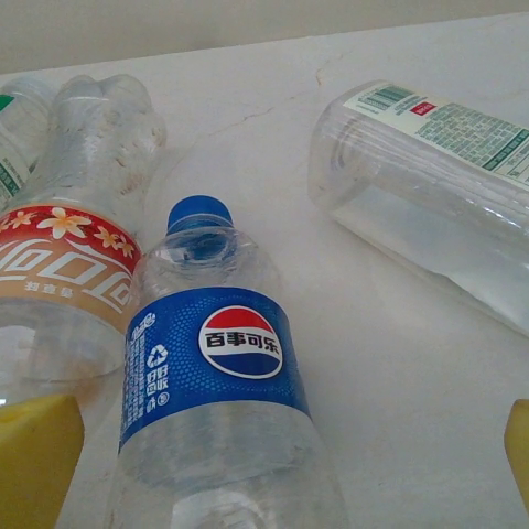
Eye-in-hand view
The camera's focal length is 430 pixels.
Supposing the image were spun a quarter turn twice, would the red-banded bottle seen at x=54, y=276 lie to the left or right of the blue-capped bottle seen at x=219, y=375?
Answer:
right
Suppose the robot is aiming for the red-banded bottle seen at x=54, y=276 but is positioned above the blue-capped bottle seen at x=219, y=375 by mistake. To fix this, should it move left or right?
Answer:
left
